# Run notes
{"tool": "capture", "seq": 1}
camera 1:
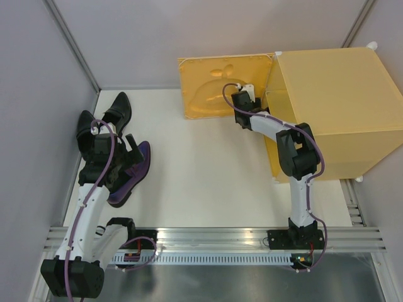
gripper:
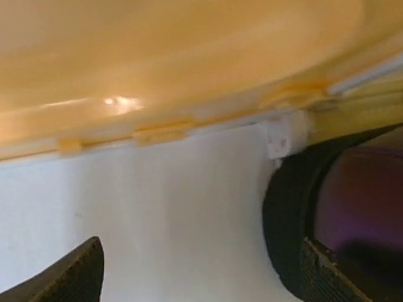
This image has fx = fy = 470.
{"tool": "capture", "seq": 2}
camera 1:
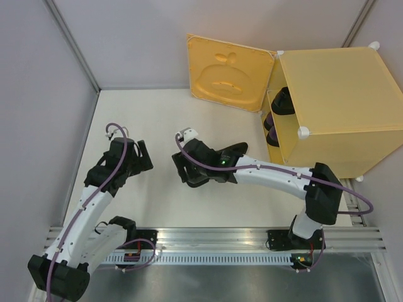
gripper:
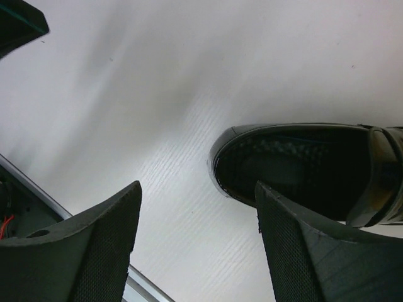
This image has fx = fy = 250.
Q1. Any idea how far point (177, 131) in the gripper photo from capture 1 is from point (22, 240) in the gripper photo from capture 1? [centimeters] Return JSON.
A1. {"estimate_cm": 7.4}

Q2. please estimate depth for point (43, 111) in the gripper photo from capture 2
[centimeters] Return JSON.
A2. {"estimate_cm": 32.4}

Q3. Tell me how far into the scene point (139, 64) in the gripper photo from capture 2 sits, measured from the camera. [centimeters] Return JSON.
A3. {"estimate_cm": 29.9}

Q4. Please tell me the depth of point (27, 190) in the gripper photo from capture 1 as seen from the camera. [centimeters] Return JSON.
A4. {"estimate_cm": 18.3}

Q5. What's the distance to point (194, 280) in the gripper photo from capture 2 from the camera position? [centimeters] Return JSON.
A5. {"estimate_cm": 30.0}

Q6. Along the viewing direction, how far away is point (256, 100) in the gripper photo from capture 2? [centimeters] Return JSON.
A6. {"estimate_cm": 27.8}

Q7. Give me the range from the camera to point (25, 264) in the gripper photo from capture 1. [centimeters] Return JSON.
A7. {"estimate_cm": 17.9}

